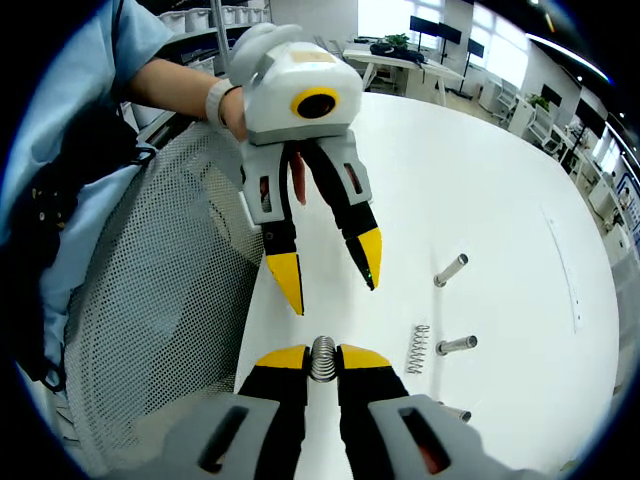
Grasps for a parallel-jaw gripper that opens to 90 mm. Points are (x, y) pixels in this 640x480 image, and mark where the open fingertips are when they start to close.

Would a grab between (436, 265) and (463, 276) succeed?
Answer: Yes

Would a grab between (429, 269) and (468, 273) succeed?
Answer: Yes

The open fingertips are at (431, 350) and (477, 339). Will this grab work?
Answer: Yes

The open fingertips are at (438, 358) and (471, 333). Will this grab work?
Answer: Yes

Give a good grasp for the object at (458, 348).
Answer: [[454, 329], [457, 361]]

